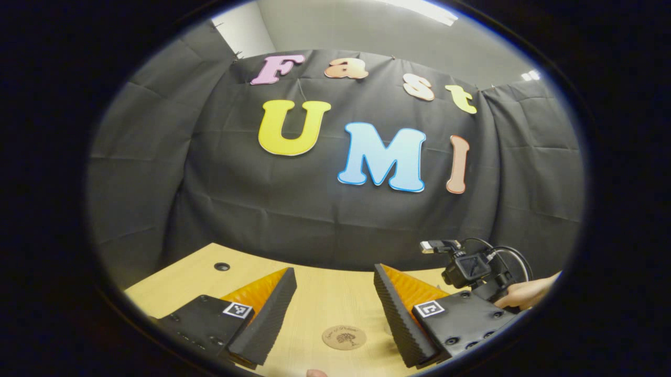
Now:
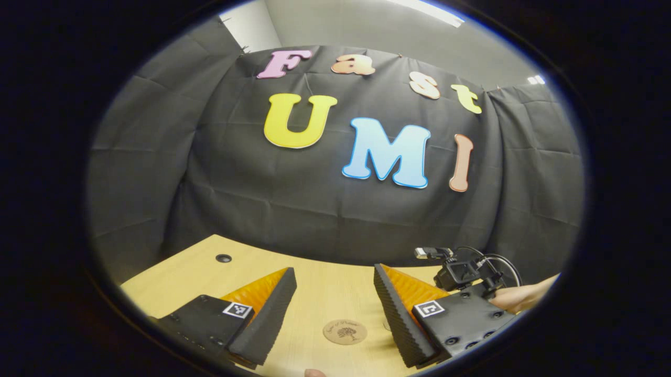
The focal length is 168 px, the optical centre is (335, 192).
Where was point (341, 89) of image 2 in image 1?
[334, 94]
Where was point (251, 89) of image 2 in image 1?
[245, 96]
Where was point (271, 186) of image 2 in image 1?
[267, 194]
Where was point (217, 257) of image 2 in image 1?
[215, 266]
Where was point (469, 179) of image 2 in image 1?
[467, 180]
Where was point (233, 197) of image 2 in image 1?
[229, 205]
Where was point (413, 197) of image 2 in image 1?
[410, 201]
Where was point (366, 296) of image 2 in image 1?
[365, 301]
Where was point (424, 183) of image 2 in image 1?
[421, 187]
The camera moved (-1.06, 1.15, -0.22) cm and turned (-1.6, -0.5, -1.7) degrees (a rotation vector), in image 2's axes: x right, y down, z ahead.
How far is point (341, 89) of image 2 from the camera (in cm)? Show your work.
Match in image 1: (334, 94)
Lens distortion: too large to triangulate
Depth: about 74.7 cm
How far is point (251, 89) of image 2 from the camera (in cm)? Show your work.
Match in image 1: (245, 96)
Lens distortion: too large to triangulate
Depth: about 71.8 cm
